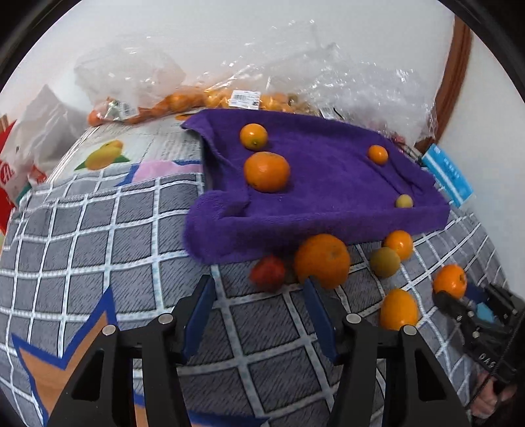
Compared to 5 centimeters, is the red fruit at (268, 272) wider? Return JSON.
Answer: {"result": false}
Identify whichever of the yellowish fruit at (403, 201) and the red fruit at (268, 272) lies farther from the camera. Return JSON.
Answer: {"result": "yellowish fruit"}
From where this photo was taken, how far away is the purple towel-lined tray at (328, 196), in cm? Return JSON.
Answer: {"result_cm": 20.1}
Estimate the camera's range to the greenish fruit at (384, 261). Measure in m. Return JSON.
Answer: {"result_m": 0.143}
